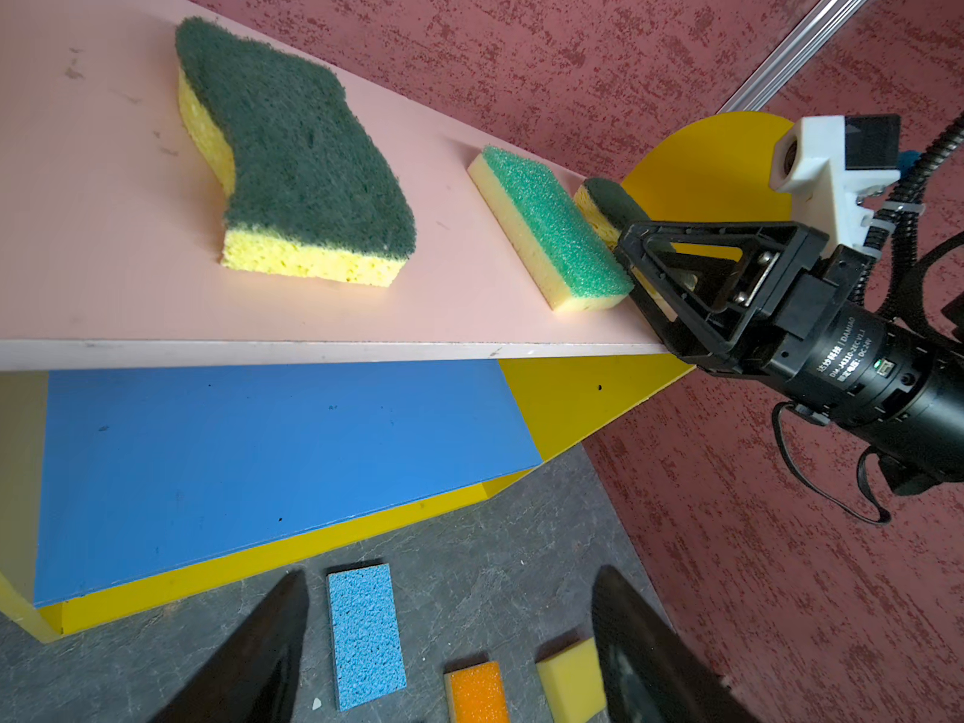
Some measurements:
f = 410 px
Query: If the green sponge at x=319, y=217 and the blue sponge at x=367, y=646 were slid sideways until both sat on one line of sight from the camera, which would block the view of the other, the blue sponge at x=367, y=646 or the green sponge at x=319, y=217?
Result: The green sponge.
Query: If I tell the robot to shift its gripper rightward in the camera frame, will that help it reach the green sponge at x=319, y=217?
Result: No.
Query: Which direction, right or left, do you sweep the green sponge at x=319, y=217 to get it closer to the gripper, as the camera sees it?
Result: Right.
